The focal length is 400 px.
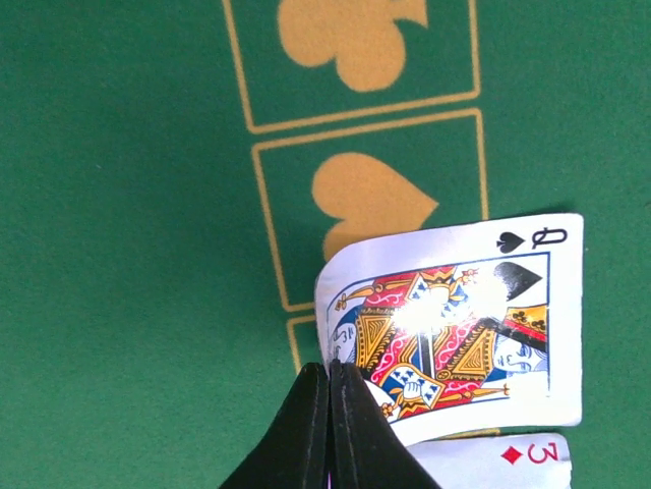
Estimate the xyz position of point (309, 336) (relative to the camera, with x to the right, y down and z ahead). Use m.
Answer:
(-0.004, 0.025, 0.106)

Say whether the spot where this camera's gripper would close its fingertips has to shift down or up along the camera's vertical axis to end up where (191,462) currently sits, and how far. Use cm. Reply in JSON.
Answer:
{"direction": "down", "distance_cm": 2.8}

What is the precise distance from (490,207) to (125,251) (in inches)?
3.64

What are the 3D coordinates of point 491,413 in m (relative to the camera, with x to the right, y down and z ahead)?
(0.048, 0.048, 0.112)

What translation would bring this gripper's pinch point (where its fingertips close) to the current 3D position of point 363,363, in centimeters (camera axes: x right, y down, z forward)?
(0.9, -0.3, 1.0)

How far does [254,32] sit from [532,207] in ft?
0.261

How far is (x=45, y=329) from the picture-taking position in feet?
0.335

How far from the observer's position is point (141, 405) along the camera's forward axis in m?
0.109

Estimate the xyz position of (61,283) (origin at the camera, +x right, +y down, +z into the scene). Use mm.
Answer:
(-66, 10, 100)

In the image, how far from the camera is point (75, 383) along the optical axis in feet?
0.348

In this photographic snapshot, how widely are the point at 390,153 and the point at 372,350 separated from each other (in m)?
0.051

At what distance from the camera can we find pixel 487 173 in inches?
3.87

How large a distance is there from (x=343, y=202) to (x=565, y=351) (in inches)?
2.96

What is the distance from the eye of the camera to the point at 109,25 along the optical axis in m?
0.086

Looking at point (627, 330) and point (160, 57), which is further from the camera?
point (627, 330)

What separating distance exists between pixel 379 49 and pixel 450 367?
3.24 inches

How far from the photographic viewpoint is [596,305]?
0.108 metres

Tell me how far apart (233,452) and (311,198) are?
0.077 m

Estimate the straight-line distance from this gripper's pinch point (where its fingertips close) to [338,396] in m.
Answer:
0.015

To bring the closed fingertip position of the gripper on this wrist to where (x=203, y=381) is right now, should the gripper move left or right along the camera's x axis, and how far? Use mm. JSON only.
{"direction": "left", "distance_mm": 34}

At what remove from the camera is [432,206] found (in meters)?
0.100

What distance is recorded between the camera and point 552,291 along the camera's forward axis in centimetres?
10.5

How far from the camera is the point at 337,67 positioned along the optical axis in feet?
0.298
